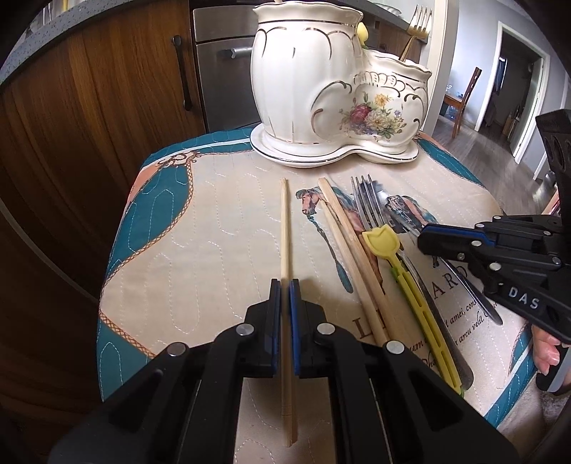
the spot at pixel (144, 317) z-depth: 0.111 m.
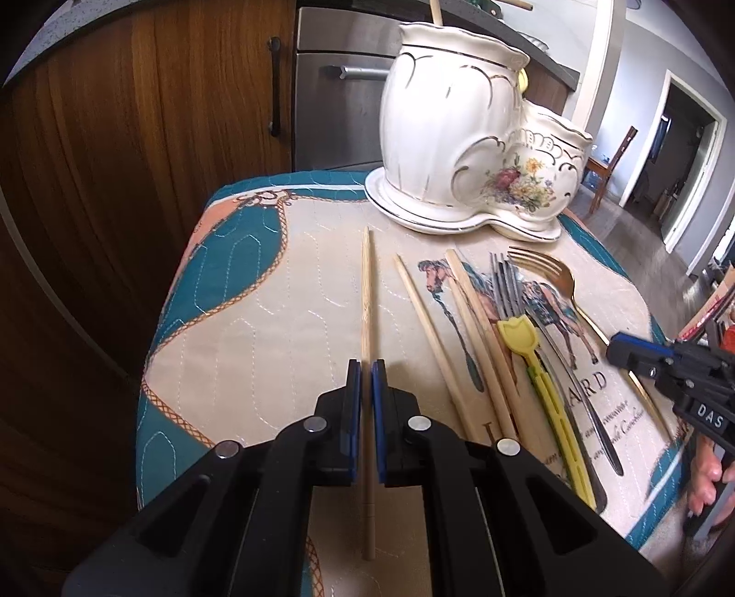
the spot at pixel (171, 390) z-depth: 0.110 m.
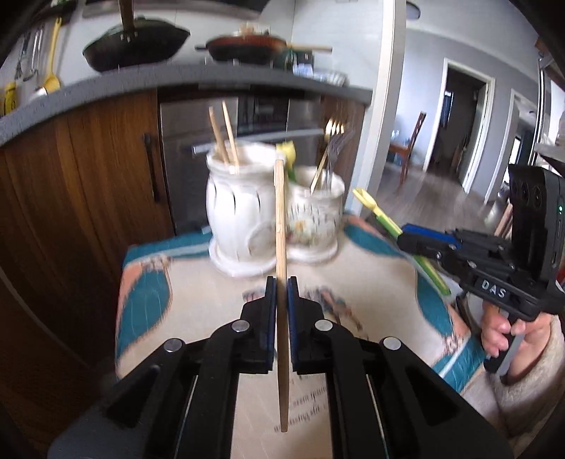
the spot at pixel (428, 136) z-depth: 2.652 m.
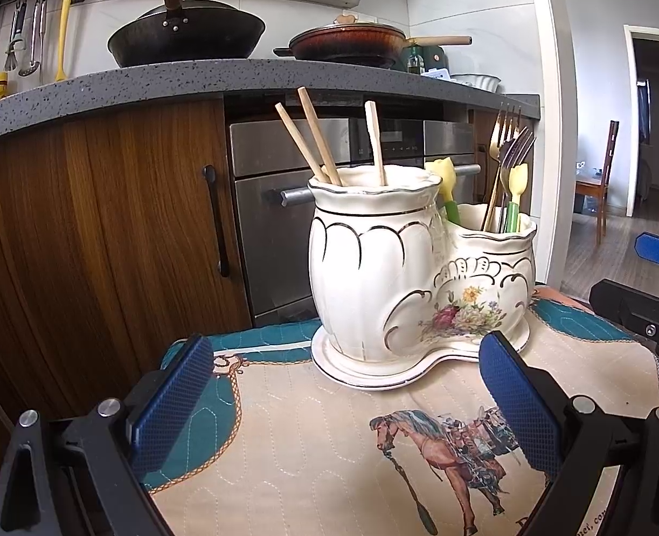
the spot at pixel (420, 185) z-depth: 0.176 m.
